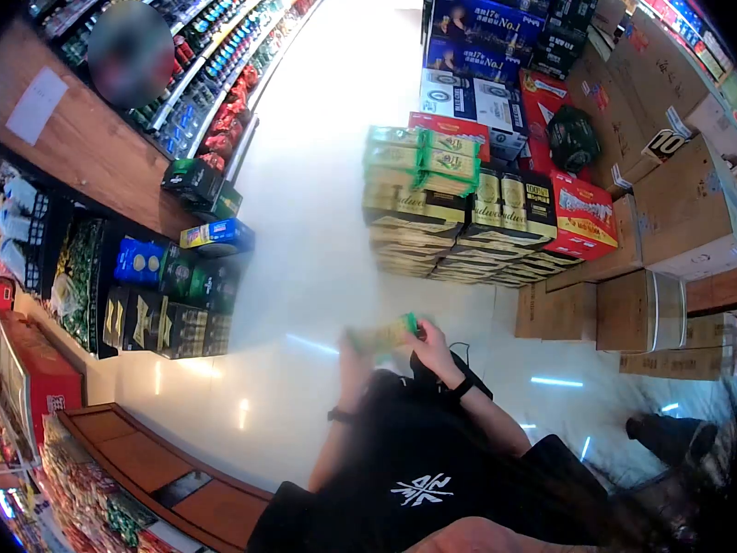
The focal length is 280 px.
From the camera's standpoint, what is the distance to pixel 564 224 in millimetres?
673

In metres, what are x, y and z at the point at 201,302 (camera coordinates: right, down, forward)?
(-0.884, 0.140, 1.314)

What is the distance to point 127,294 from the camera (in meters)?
0.850

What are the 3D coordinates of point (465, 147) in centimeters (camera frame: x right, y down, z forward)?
(23.9, -31.4, 61.2)

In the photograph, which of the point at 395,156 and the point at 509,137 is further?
the point at 509,137

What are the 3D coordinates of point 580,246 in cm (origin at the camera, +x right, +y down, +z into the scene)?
(67.2, -9.5, 70.6)

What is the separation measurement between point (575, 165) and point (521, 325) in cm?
94.9

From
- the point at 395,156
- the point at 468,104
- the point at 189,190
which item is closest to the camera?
the point at 395,156

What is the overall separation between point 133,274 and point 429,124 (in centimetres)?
129.0

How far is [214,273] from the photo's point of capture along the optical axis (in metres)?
1.370

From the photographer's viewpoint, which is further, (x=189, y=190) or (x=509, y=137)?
(x=189, y=190)

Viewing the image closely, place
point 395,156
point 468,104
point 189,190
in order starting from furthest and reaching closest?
point 189,190 > point 468,104 > point 395,156

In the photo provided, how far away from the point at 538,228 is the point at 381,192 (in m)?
0.450

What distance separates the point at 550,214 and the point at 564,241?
10.4cm

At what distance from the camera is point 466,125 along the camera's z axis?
33.08 inches

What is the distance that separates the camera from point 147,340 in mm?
929

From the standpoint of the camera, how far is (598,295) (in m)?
0.797

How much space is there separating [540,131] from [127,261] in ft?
5.612

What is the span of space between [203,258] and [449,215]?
4.234 ft

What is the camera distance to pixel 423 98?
33.94 inches

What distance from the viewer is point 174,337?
1049 millimetres

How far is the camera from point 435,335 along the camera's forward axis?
536mm
